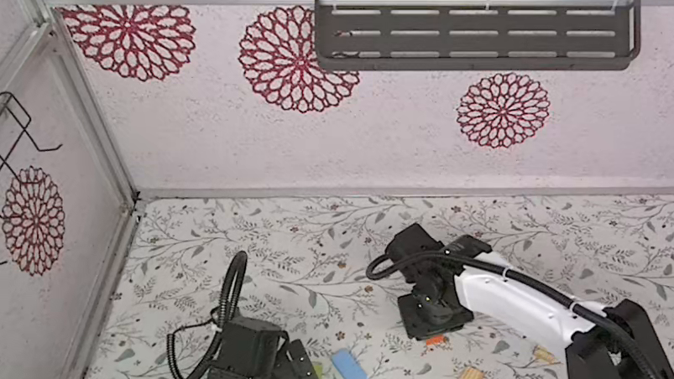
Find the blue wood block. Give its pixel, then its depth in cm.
(352, 370), 98.3 cm
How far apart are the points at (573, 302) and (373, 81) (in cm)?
61.9
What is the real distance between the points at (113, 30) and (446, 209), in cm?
65.5
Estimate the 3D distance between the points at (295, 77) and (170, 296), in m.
0.438
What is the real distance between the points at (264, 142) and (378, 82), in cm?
25.5
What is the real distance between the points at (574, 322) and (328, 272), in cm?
58.4
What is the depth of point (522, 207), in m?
1.228
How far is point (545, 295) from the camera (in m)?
0.656
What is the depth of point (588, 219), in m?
1.207
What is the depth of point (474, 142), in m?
1.211
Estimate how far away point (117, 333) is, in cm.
103.8
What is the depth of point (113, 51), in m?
1.038
